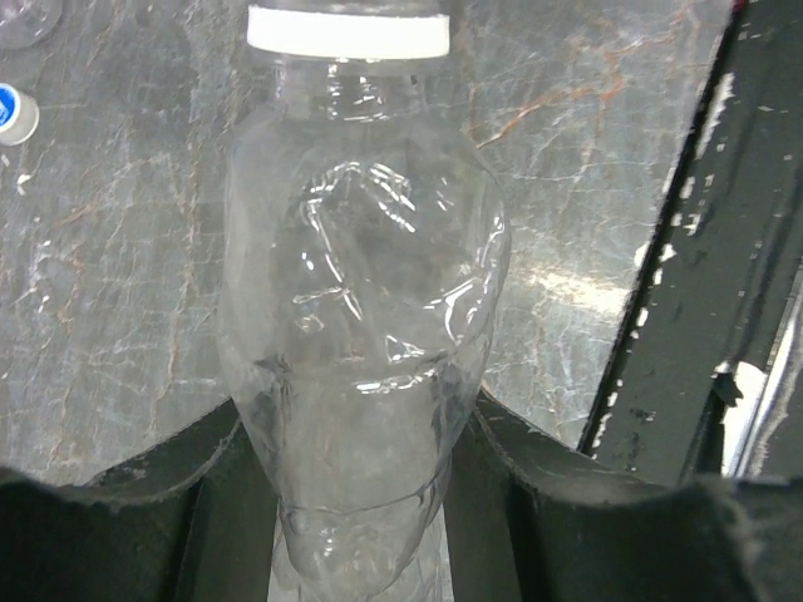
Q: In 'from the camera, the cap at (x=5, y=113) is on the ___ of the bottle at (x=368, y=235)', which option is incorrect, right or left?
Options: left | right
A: right
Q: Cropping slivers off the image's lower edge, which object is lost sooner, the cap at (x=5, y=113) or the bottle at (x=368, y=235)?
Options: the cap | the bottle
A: the bottle
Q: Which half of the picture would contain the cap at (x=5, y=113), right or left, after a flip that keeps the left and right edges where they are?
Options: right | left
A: left
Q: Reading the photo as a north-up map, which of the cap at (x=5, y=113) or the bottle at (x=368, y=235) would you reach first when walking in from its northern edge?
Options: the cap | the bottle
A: the cap
